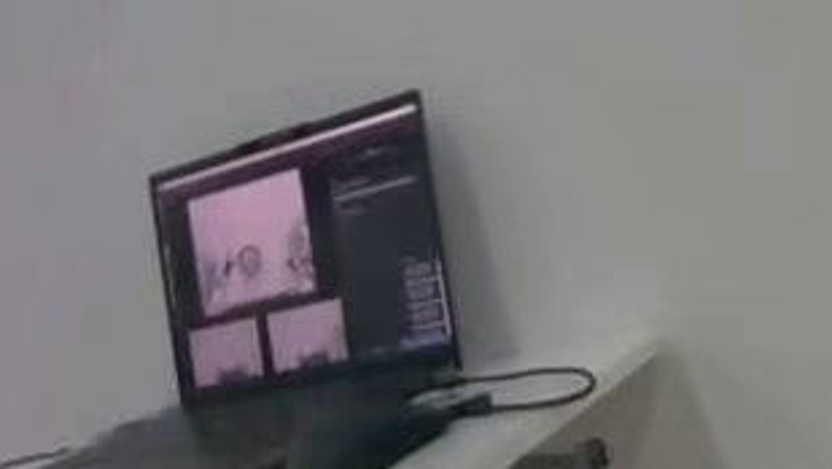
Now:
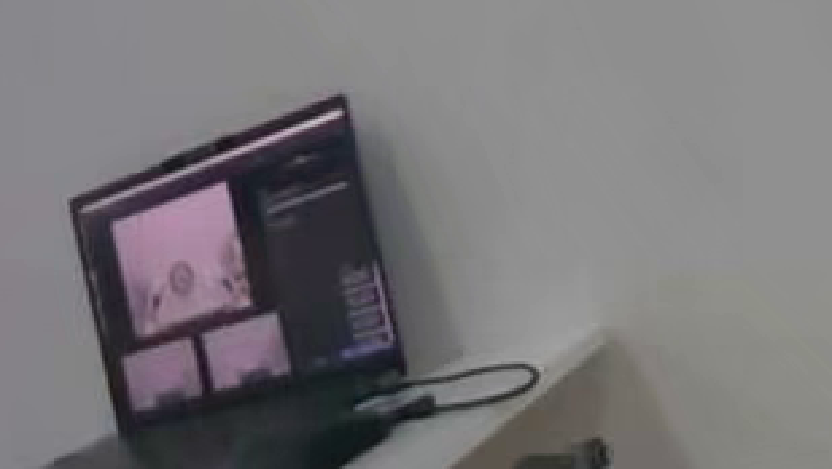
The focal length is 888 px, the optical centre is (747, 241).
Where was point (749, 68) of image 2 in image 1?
[820, 88]
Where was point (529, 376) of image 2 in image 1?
[586, 381]
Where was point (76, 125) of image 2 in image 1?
[160, 105]
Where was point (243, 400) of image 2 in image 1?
[302, 383]
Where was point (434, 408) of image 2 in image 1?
[492, 407]
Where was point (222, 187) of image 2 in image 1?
[293, 173]
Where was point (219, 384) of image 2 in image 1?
[279, 365]
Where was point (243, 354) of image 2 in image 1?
[304, 338]
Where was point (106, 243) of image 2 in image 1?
[181, 221]
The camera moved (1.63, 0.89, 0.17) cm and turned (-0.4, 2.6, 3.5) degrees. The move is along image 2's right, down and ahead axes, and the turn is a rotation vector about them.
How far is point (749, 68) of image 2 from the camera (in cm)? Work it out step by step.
In image 1: (820, 88)
Lens distortion: small
Without the rotation = (820, 88) rotated by (0.4, -2.6, -3.5) degrees = (770, 79)
Parallax in x = 770 - 749 = 21 px
Pixels from centre = 770 - 747 = 23 px
Depth = (focal length · move right - pixels from centre · move ahead) / parallax = (888 · 1.63 - 23 · 0.17) / 21 = (1447.44 - 3.91) / 21 = 1443.53 / 21 = 68.7 cm
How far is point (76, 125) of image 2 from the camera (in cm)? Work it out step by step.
In image 1: (160, 105)
Lens distortion: too large to triangulate
Depth by eye ≈ 89.3 cm
